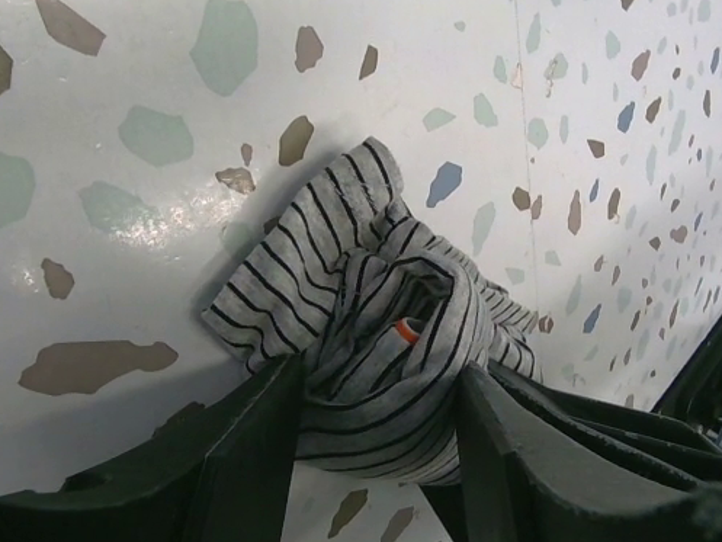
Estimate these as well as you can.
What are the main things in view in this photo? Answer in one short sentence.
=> A crumpled striped cloth item, a speckled pale surface and dark gripper fingers are in view.
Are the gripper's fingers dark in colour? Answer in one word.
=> Yes
Based on this photo, what's the distance between the surface at (555,443) and the point near (353,310), in m? No need to be exact. Number only.
=> 0.07
What distance is the point near (353,310) from the camera at, in m? No need to be exact. Number only.
=> 0.15
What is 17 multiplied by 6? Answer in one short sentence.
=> 17 multiplied by 6 is 102.
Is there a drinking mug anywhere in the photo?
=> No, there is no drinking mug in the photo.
